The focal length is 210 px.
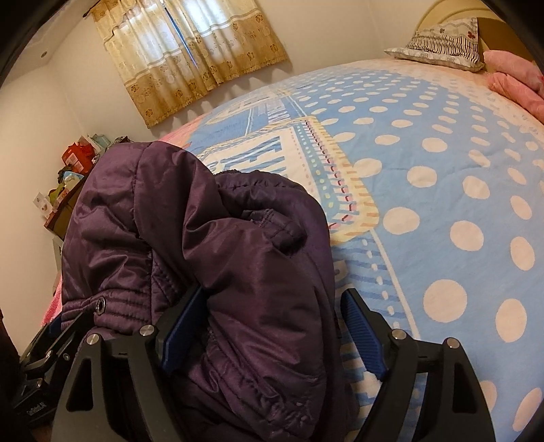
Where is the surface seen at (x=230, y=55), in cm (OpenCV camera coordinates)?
(-35.1, -140.1, 118.8)

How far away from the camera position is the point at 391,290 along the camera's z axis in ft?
0.362

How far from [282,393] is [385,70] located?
83.8 cm

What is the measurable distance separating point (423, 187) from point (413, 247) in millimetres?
61

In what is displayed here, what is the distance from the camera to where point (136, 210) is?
0.107 m

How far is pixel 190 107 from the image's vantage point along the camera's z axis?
60.30 inches

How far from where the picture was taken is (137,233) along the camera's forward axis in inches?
4.45

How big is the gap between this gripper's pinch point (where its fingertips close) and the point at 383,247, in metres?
0.078

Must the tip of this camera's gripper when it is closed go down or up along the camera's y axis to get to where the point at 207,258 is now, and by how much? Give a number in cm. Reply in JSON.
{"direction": "up", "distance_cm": 2.5}

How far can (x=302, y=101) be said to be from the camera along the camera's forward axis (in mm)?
418

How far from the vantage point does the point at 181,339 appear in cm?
7.4

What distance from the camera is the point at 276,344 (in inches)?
2.99

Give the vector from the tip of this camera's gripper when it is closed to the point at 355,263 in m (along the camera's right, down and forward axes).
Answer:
(0.053, -0.017, 0.005)

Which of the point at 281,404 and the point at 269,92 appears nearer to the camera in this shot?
the point at 281,404

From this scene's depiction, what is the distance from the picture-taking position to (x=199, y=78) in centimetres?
130.1

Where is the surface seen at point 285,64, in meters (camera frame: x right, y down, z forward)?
(0.089, -1.377, 1.306)

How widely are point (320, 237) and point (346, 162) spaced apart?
0.129m

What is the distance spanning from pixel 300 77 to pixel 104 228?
0.972m

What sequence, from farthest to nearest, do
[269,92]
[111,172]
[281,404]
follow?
[269,92], [111,172], [281,404]

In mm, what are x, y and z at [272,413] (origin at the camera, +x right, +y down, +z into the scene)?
(-1, 73, 63)

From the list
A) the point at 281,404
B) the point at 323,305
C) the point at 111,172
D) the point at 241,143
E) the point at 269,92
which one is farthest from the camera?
the point at 269,92

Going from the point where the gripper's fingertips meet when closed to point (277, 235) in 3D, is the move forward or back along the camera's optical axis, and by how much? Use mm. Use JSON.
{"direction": "back", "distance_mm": 21}

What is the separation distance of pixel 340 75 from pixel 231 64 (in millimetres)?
1209

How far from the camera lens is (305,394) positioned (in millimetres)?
65

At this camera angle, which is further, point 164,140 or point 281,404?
point 164,140

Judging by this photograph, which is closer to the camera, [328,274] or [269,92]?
[328,274]

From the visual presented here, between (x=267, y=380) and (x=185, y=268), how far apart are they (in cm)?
7.5
